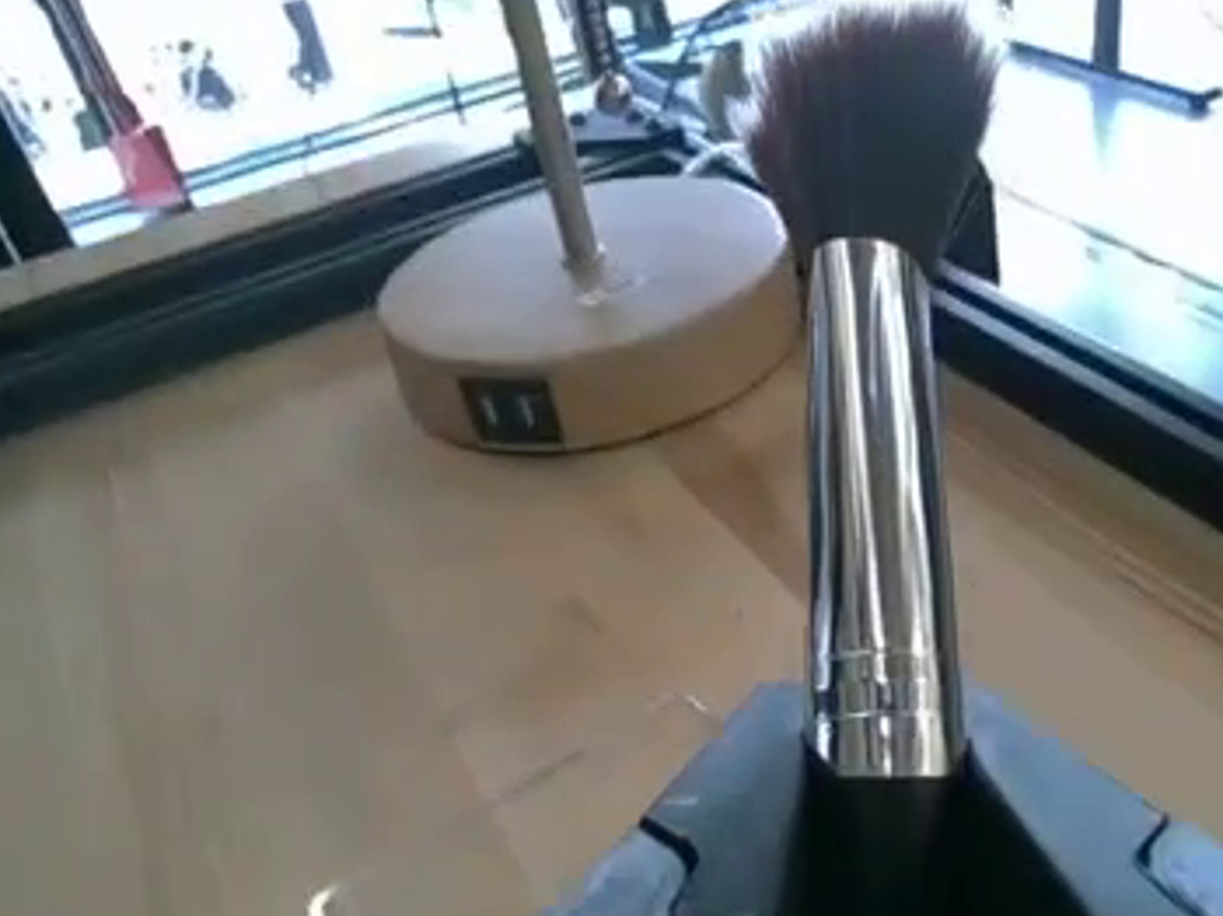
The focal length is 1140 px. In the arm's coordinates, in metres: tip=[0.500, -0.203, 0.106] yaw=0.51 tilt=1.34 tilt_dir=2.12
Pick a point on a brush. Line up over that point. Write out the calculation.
Brush: pixel (882, 456)
Where the gripper would land: (882, 725)
Offset right in the picture ≈ 0.003 m
Offset up in the picture ≈ 0.005 m
Picture right, in the arm's axes = (cos(yaw), sin(yaw)) = (cos(0.51), sin(0.51)) = (0.873, 0.488)
Picture up, in the arm's axes = (-sin(yaw), cos(yaw)) = (-0.488, 0.873)
Move = offset right * picture right + offset up * picture up = 0.003 * (0.873, 0.488) + 0.005 * (-0.488, 0.873) = (0.000, 0.006) m
Goal = tip + move = (0.500, -0.203) + (0.000, 0.006) = (0.500, -0.197) m
Distance to move = sqrt(0.000^2 + 0.006^2) = 0.006 m
Lined up already (within 0.02 m)? 0.006 < 0.02, so yes
